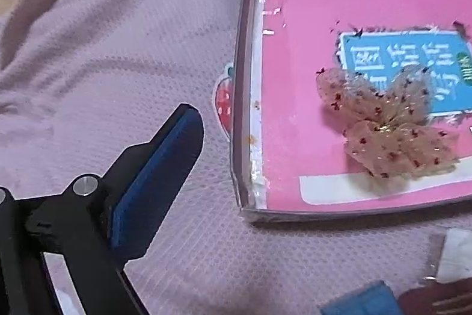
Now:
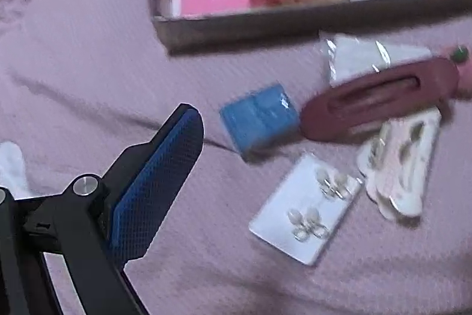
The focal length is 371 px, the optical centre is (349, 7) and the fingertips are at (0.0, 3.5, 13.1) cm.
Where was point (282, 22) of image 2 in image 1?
[387, 211]
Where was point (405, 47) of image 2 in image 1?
out of view
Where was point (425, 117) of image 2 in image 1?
out of view
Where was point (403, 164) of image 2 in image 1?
out of view
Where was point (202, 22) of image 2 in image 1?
[301, 213]
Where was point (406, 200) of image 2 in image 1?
out of view
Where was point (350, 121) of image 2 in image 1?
out of view
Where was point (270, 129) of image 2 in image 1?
out of view
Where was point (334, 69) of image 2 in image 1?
[440, 264]
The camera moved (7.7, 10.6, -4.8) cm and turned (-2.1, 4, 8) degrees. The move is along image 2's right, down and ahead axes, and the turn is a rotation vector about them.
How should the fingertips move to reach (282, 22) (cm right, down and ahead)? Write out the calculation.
Match in image 1: (387, 211)
Lens distortion: too large to triangulate
Depth by eye: about 26.0 cm
Right of the camera = (x - centre x) * depth / focal length = (282 - 349) * 26.0 / 371 = -4.7 cm
Down from the camera = (y - centre y) * depth / focal length = (22 - 7) * 26.0 / 371 = 1.1 cm
Offset = (right, down, depth) - fingertips = (-4.7, 1.1, 26.0) - (0.0, 3.5, 13.1) = (-4.7, -2.4, 12.9) cm
Between the fingers? no
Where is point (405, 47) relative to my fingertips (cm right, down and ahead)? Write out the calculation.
Match in image 1: out of view, so can't triangulate
Depth by eye: about 26.2 cm
Right of the camera = (x - centre x) * depth / focal length = (405 - 349) * 26.2 / 371 = 4.0 cm
Down from the camera = (y - centre y) * depth / focal length = (47 - 7) * 26.2 / 371 = 2.8 cm
Offset = (right, down, depth) - fingertips = (4.0, 2.8, 26.2) - (0.0, 3.5, 13.1) = (4.0, -0.7, 13.1) cm
Between the fingers? no
